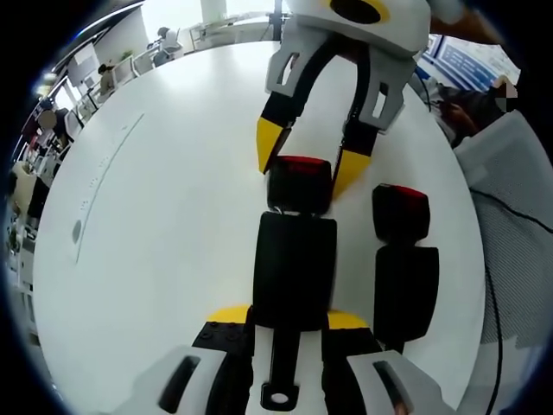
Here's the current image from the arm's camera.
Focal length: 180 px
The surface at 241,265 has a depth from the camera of 135 millimeters.
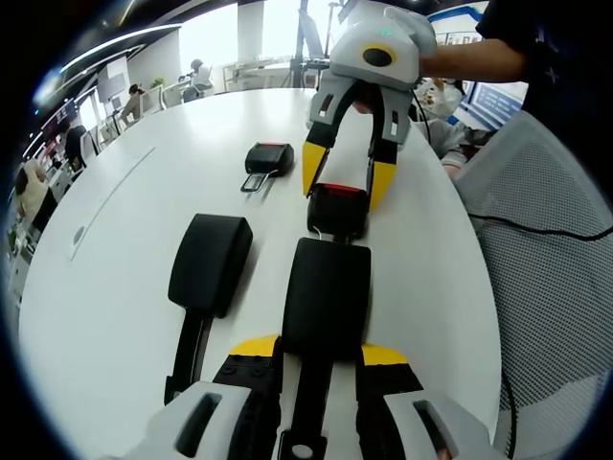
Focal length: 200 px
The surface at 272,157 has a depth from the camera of 205 millimeters.
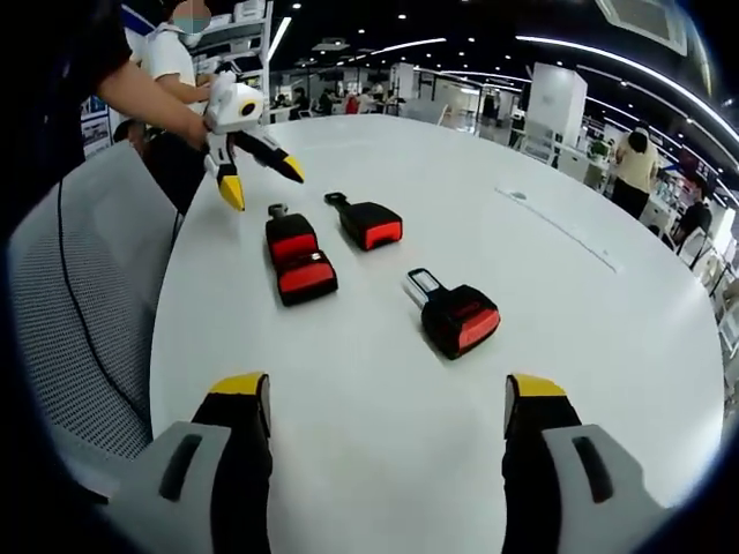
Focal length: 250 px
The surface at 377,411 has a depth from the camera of 136 millimeters.
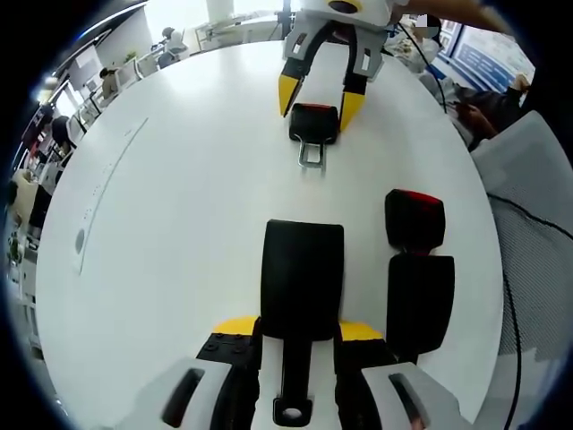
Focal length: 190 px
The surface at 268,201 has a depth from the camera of 154 millimeters.
